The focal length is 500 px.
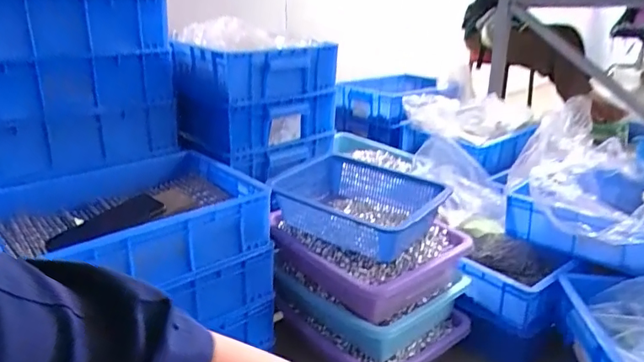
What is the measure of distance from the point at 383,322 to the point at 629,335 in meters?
0.41

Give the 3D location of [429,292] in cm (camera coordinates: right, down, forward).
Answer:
(20.5, 21.4, 95.3)

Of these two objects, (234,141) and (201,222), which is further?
(234,141)

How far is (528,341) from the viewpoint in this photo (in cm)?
98.0

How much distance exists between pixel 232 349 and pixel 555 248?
3.160ft

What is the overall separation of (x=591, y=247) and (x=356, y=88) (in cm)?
96.8

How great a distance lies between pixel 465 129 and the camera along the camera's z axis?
1.56 metres

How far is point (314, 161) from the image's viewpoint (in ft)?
3.77

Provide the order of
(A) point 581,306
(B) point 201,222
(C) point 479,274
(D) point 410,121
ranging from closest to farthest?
(B) point 201,222
(A) point 581,306
(C) point 479,274
(D) point 410,121

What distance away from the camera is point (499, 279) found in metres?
1.01

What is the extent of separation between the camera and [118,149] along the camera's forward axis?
0.99 meters

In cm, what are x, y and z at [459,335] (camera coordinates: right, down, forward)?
(28.3, 31.8, 102.5)

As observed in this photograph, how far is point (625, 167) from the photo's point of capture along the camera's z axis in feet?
3.81

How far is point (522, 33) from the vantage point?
2221 millimetres

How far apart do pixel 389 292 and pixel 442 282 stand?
0.586ft

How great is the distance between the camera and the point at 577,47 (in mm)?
2364

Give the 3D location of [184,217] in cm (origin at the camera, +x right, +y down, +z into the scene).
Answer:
(-20.8, 5.5, 75.2)

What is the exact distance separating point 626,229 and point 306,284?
605 mm

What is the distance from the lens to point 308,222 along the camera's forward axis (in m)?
1.00

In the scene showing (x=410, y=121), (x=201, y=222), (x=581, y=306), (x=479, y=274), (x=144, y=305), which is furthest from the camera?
(x=410, y=121)

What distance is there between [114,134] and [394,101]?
903mm

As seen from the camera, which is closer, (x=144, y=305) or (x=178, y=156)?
(x=144, y=305)

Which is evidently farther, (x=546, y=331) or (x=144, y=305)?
(x=546, y=331)
